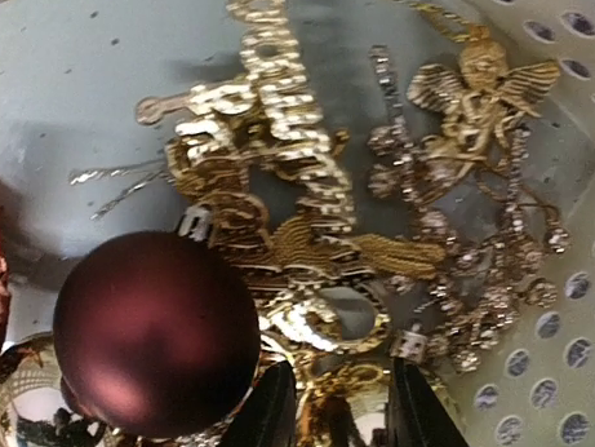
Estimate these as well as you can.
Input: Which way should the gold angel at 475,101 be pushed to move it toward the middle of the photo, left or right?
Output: left
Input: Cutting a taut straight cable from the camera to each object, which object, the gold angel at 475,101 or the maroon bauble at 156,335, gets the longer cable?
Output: the gold angel
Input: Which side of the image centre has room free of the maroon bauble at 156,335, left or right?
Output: right
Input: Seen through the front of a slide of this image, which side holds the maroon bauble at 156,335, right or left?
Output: left
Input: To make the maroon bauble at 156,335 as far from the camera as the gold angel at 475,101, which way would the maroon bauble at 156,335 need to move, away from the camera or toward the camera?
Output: away from the camera
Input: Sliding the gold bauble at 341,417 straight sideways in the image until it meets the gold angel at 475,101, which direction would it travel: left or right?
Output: right
